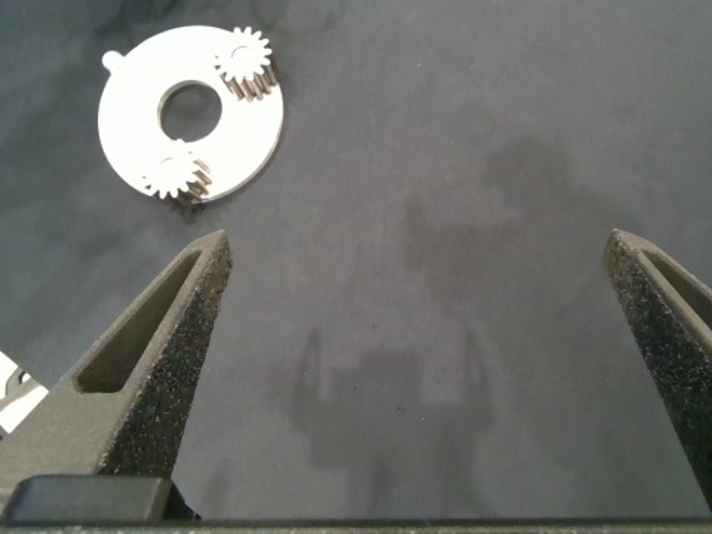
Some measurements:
Pixel (410, 166) from pixel (479, 346), distance?
1) 0.137 metres
2) 0.040 metres
3) 0.074 metres
4) 0.022 metres
1)
Depth check: which is nearer the camera, pixel (548, 497) or pixel (134, 373)?
1) pixel (548, 497)
2) pixel (134, 373)
2)
how far away is pixel (410, 166) from the camera in this shot
1) 0.818 metres
2) 1.251 metres
3) 0.535 metres
4) 0.350 metres
4)
How far from the camera would you say pixel (537, 218) is?
1) 0.337 metres
2) 0.572 metres
3) 0.199 metres
1)
